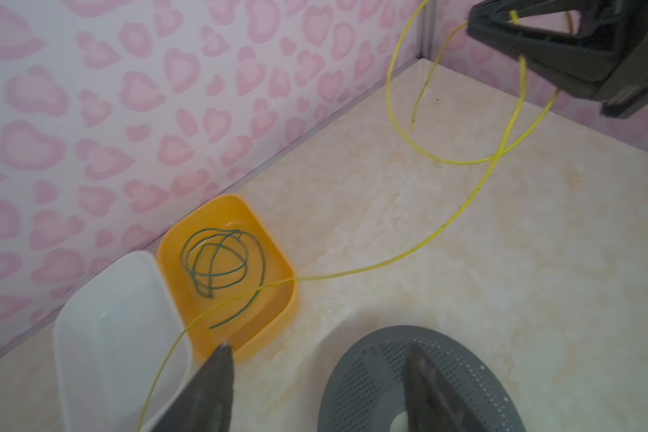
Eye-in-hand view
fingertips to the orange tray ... 33 centimetres.
